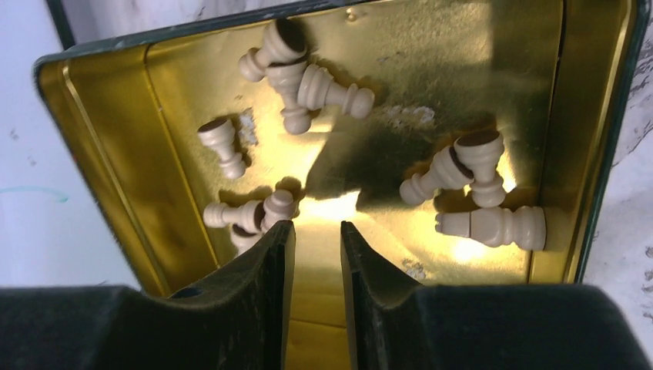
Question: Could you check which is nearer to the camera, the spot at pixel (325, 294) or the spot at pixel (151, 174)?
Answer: The spot at pixel (151, 174)

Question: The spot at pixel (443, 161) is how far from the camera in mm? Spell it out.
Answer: One hundred twenty-two millimetres

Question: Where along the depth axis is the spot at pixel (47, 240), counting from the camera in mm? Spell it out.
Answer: One hundred sixty-seven millimetres

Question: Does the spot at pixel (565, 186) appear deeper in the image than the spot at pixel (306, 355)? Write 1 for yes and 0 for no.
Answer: 0

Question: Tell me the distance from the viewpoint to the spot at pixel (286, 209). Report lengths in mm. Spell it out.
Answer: One hundred fifty-eight millimetres

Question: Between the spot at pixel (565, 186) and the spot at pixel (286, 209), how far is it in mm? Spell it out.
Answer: One hundred nine millimetres

